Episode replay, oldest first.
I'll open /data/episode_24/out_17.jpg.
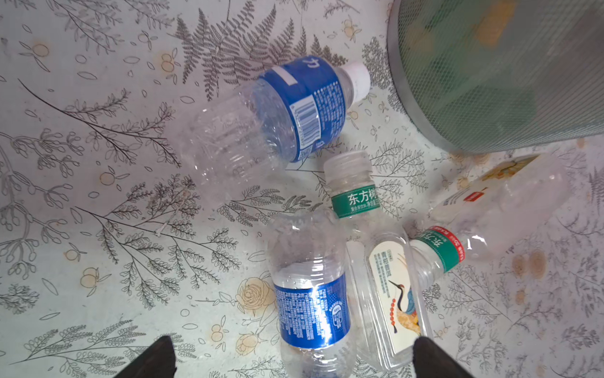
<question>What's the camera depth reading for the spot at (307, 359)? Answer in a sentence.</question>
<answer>It's about 166mm away.</answer>
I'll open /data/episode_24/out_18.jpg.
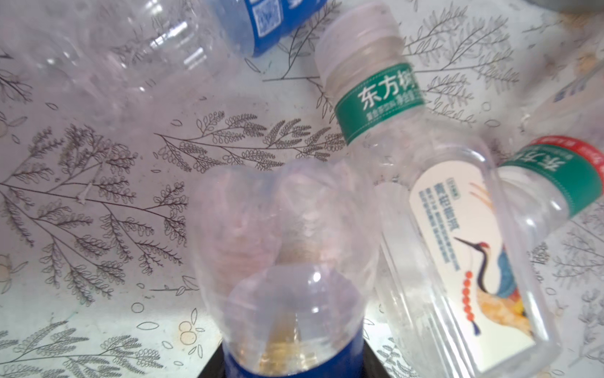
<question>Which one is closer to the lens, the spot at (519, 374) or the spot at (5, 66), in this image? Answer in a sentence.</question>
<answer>It looks like the spot at (519, 374) is nearer.</answer>
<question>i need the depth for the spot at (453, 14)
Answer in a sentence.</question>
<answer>Its depth is about 168mm.</answer>
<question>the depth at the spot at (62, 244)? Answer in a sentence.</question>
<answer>The camera is 125mm from the spot at (62, 244).</answer>
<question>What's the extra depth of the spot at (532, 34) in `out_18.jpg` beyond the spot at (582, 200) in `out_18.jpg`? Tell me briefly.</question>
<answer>56mm behind.</answer>
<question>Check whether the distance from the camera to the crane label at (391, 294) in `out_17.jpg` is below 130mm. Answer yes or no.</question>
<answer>no</answer>
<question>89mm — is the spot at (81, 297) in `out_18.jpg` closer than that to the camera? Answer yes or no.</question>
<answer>no</answer>
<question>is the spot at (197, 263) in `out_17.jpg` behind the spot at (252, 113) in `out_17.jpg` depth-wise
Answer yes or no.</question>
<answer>yes</answer>
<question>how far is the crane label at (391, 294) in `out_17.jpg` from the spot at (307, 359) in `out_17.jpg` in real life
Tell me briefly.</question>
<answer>Close to 76mm.</answer>
